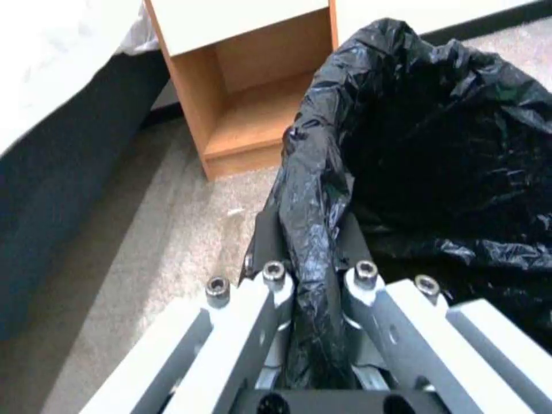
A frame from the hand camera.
[request] Which of these is closer to the viewer: the point at column 493, row 126 or the point at column 123, row 350?
[reply] point at column 493, row 126
[request] Tell me how far into the scene the point at column 255, row 20 sits, measured from the camera. Measure in millimetres. Number only.
[reply] 591
[request] Do you think the point at column 26, row 129 or the point at column 500, row 70 is closer to the camera?
[reply] point at column 500, row 70
[request] Estimate how far the point at column 351, row 114 lies from the point at column 500, row 70 in the physical scene. Measure in millimetres. Number only.
[reply] 97
[request] Give the depth of the point at column 351, row 114 relative to the camera. Measure in millimetres. Number only.
[reply] 147
[request] What's the depth of the point at column 457, row 168 in this frame? Measure in millimetres. Number only.
[reply] 195
[request] Give the 3D distance separating the point at column 26, row 129 and the point at column 123, row 350. Measure in millimetres. Number only.
[reply] 337
